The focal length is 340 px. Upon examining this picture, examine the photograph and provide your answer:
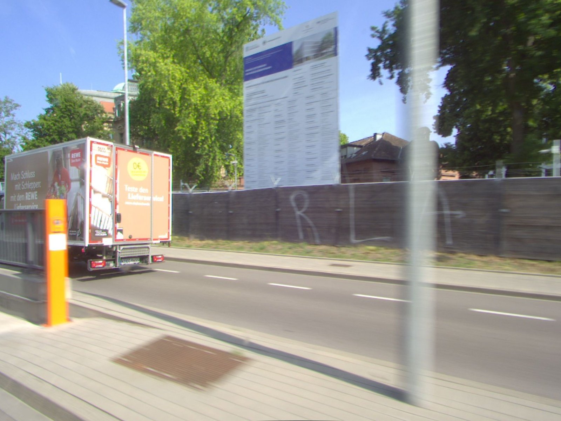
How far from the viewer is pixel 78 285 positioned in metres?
7.19

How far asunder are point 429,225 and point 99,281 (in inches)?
292

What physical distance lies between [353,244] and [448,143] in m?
25.0

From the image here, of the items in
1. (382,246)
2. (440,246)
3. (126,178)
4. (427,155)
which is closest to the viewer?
(427,155)

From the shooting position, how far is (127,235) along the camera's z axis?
25.4ft

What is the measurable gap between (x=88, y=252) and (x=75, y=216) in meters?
1.27

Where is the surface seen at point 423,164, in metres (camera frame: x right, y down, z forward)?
(0.97, -0.30, 2.30)

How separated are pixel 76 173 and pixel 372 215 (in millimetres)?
8233

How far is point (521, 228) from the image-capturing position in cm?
879

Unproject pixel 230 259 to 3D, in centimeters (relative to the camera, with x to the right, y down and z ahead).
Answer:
(-153, 146, 1079)

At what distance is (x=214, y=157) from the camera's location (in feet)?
104

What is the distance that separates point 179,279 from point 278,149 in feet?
29.1

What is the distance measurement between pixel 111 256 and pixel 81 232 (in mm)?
1934

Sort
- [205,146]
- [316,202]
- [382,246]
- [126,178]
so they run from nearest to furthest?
[126,178] → [382,246] → [316,202] → [205,146]

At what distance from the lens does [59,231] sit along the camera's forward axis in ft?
15.6

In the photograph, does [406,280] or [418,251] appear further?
[406,280]

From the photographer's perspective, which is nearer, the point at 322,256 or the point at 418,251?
the point at 418,251

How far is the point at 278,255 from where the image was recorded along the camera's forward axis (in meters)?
11.3

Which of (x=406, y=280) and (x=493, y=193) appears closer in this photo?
(x=406, y=280)

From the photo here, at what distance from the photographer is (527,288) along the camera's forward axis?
21.2ft

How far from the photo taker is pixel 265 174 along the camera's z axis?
15.9 metres

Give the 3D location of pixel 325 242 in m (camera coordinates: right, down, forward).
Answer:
(1.58, 1.10, 12.07)

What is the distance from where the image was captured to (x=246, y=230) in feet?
46.3
